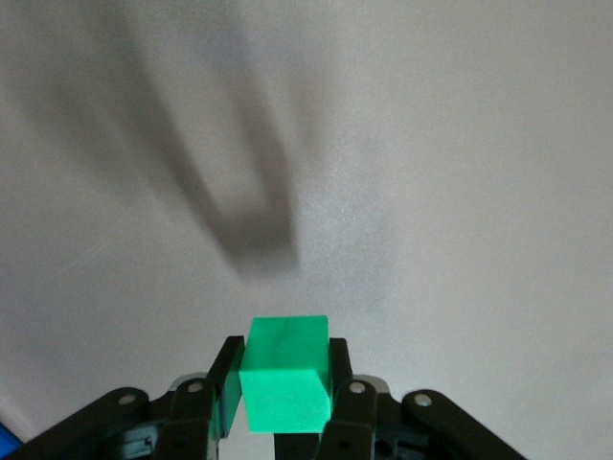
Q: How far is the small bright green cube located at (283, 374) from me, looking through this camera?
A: 5.2 in
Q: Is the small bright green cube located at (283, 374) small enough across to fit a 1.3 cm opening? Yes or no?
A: no
